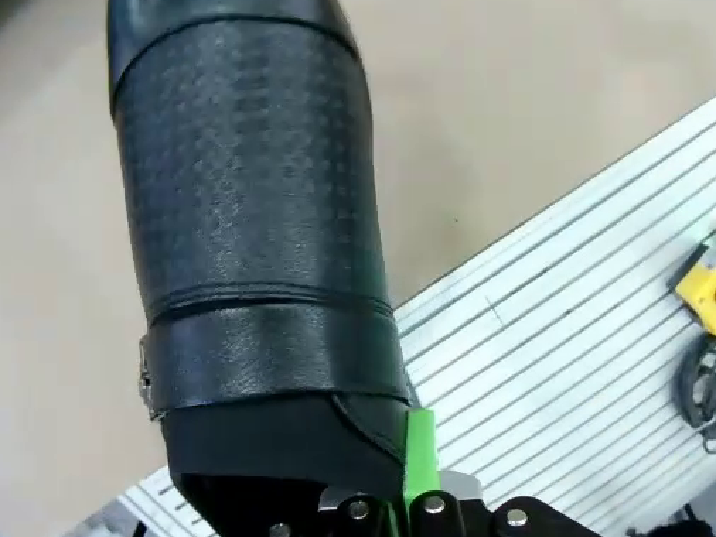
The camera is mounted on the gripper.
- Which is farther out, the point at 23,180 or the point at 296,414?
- the point at 23,180
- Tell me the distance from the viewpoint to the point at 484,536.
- approximately 96 mm
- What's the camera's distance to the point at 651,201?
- approximately 515 mm
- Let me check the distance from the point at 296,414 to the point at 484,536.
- approximately 49 mm
